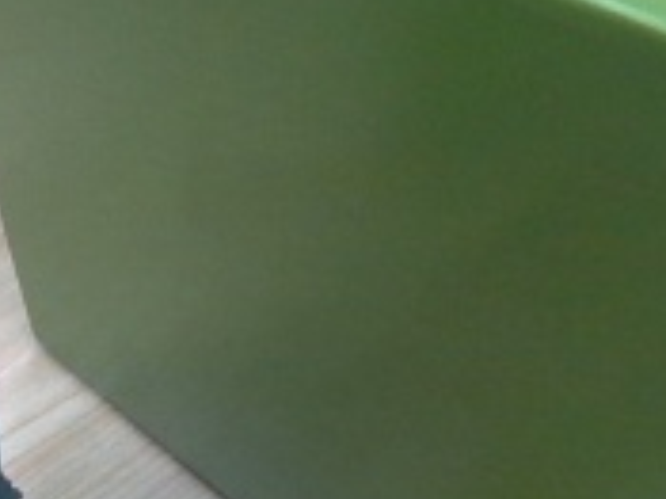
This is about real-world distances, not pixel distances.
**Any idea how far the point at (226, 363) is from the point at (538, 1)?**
It comes to 85 millimeters.

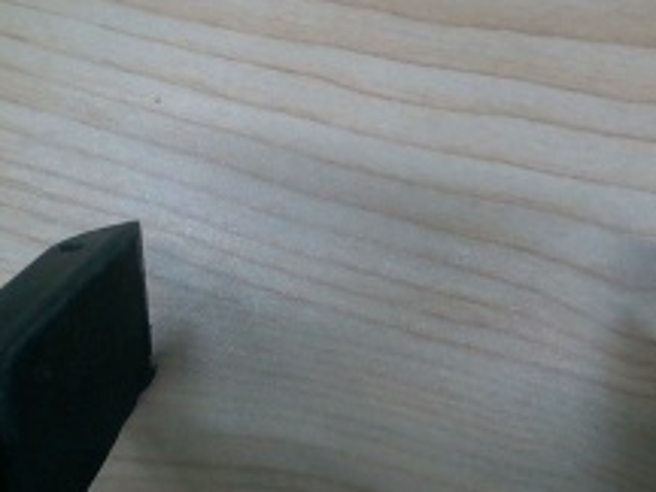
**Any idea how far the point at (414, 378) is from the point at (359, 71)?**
It comes to 60 millimeters.

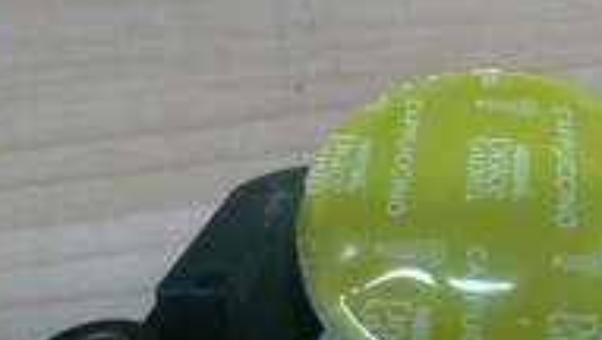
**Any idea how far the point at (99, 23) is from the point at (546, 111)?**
It comes to 131 millimeters.

